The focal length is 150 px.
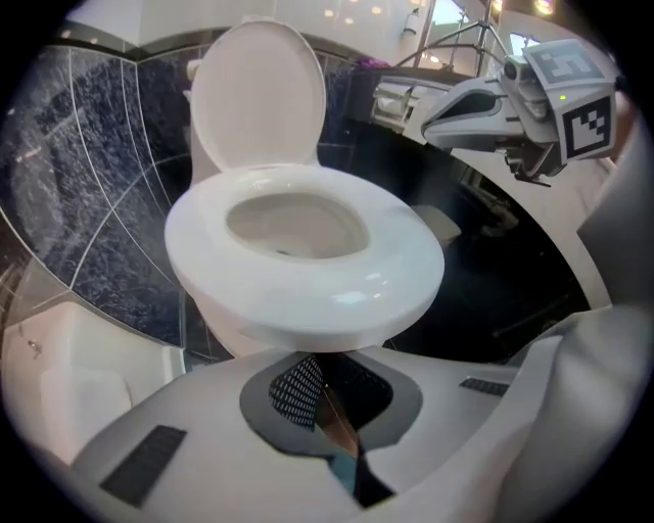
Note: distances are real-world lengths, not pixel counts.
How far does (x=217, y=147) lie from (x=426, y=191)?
2.785ft

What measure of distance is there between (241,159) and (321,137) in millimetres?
454

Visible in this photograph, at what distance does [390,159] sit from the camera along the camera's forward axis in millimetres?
704

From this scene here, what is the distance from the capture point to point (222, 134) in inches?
11.02

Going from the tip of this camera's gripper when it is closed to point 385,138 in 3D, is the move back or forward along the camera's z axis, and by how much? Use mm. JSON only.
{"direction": "forward", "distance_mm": 415}

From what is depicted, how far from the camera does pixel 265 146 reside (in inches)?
13.75

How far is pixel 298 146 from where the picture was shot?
385 mm

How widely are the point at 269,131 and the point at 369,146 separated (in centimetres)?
62.5

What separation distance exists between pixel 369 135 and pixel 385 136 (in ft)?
0.655

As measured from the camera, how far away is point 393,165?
71.0 cm

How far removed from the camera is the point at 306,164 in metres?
0.421

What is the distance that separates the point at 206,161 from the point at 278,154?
19.8 centimetres

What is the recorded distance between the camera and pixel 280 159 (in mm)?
387

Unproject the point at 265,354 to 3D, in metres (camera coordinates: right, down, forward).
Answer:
(-0.035, 0.057, 0.080)

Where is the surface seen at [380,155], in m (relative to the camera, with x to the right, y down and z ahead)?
(0.316, -0.576, 0.733)

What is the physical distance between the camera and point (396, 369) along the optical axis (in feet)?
0.204

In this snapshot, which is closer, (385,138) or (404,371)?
(404,371)

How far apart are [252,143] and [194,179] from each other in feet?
0.695

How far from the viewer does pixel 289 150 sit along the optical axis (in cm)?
38.3

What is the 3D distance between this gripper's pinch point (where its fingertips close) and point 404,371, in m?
0.059

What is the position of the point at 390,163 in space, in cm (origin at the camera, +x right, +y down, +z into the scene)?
(36.3, -51.7, 71.7)
